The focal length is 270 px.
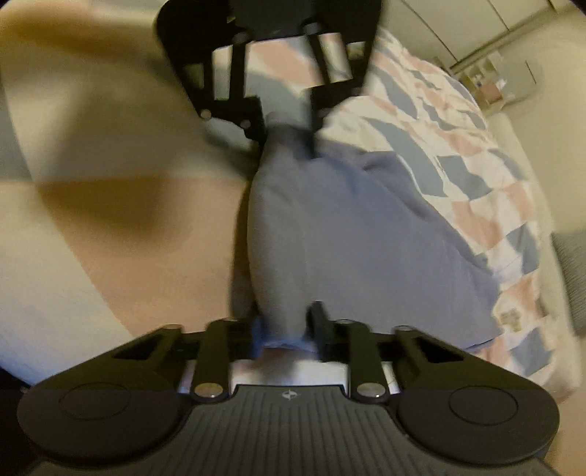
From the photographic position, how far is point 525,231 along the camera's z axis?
51.6 centimetres

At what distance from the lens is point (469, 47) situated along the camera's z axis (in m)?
1.394

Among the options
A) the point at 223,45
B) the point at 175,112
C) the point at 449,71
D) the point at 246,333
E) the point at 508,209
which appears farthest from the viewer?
the point at 449,71

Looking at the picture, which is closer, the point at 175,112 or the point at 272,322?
the point at 272,322

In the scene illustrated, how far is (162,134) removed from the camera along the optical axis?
14.9 cm

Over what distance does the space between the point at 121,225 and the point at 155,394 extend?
0.098 metres

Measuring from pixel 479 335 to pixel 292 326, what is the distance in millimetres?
314

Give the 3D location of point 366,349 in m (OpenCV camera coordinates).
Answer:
(0.023, 0.031, 0.077)

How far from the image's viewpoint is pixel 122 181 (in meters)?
0.126

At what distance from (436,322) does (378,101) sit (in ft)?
1.343

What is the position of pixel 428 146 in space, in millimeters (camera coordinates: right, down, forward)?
(267, -200, 461)

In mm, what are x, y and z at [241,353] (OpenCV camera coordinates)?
(-18, 37, 91)

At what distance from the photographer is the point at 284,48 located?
29.6 centimetres

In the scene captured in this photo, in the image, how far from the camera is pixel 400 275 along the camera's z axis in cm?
22.8

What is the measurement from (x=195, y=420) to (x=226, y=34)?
16.7 cm

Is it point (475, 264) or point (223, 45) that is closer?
point (223, 45)

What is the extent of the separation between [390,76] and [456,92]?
571 millimetres

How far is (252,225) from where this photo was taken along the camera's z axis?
14.9 cm

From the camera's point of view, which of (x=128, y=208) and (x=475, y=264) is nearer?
(x=128, y=208)

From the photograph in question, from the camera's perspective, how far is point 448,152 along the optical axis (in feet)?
1.819

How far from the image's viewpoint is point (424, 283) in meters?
0.247

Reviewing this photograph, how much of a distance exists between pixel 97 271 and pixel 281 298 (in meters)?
0.088

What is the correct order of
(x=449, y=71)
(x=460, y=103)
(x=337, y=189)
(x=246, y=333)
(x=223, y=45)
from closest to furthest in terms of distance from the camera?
(x=246, y=333) < (x=223, y=45) < (x=337, y=189) < (x=460, y=103) < (x=449, y=71)
